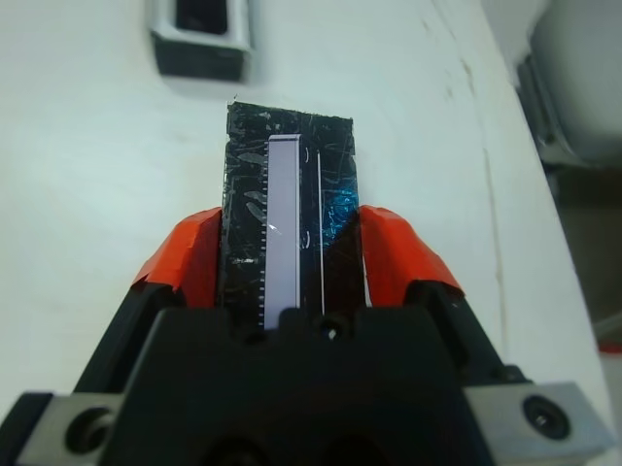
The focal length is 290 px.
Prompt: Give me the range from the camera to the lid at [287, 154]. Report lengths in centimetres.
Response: 12.3 centimetres

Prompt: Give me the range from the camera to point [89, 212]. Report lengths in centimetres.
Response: 13.1 centimetres

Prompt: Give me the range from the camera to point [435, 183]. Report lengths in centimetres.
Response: 17.1 centimetres

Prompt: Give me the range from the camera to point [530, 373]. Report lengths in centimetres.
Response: 14.8 centimetres

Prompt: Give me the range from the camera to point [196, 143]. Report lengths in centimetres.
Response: 14.9 centimetres

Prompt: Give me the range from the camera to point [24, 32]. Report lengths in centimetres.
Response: 15.0 centimetres

